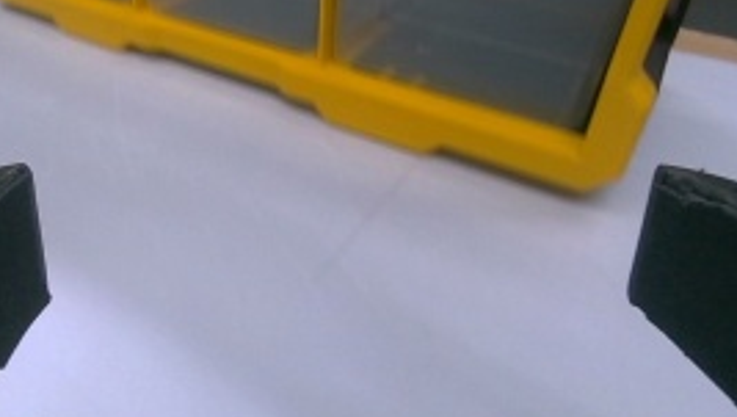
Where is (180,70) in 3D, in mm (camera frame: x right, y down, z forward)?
(-104, -77, 319)

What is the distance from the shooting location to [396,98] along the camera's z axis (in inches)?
10.41

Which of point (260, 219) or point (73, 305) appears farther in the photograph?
point (260, 219)

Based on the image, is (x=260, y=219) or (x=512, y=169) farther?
(x=512, y=169)

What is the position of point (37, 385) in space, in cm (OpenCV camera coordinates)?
(-9.7, 5.2, 16.8)

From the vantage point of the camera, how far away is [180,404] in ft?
0.557

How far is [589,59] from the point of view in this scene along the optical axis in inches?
9.11

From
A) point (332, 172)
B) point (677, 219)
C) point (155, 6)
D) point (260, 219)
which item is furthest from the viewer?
point (155, 6)

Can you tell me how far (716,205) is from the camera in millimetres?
82

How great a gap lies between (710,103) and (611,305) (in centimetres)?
17.4

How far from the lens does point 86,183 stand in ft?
0.784

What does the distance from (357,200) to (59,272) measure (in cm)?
11.7

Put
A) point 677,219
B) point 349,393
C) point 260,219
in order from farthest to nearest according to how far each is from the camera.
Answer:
point 260,219, point 349,393, point 677,219

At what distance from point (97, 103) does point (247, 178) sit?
10.0 cm

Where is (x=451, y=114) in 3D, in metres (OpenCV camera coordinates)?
(0.034, -0.040, 0.257)

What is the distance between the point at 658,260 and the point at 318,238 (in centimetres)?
15.0

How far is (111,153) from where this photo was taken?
257mm

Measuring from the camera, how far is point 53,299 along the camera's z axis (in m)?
0.191

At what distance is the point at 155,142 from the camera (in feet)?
0.875

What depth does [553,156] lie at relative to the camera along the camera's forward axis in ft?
0.803

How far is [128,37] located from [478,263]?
22.9 centimetres

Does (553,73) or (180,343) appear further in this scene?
(553,73)

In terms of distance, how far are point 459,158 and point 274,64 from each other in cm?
9.8
